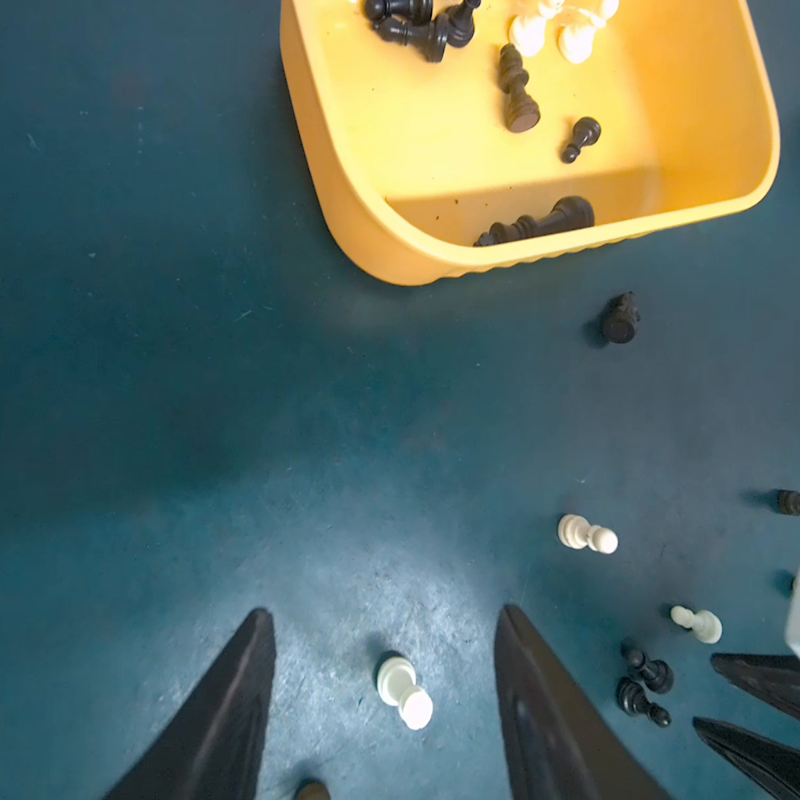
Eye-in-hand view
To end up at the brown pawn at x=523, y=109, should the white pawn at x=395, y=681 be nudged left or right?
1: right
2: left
1
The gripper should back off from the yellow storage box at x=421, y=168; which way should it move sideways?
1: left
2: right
1
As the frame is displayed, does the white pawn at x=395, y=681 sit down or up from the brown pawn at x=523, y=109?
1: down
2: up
1
